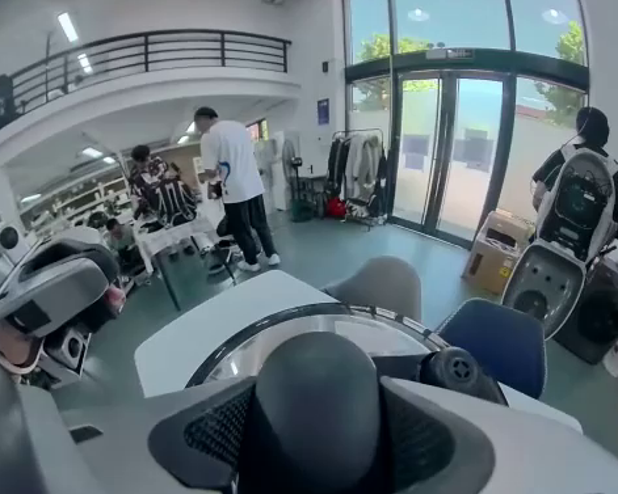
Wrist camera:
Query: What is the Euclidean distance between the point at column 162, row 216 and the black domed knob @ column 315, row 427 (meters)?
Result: 2.31 meters
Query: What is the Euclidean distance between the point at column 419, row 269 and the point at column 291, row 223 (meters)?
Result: 2.83 meters
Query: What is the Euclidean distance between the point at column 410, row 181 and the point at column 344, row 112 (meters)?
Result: 2.05 meters
